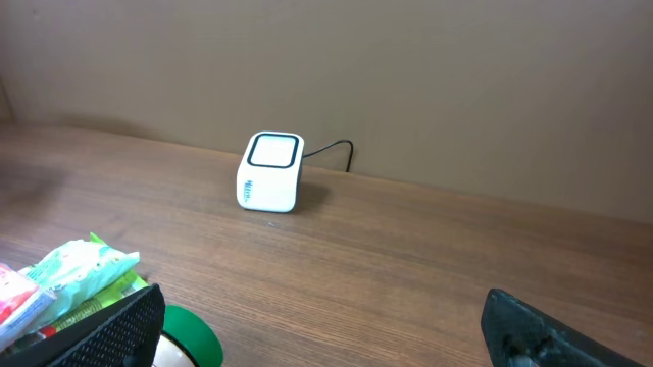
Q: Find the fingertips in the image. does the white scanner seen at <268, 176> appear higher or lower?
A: Higher.
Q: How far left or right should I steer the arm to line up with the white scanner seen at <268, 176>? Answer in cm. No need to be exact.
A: 8 left
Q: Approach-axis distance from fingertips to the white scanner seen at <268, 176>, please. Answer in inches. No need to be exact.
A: 14
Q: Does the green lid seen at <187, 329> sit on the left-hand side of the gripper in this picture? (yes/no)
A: Yes.
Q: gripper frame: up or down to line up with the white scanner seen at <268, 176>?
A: down
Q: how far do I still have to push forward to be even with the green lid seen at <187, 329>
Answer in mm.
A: 93
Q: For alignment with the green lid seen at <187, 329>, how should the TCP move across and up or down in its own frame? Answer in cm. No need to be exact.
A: 10 left / 12 down
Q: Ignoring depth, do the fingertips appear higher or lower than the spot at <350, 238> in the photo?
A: Lower.
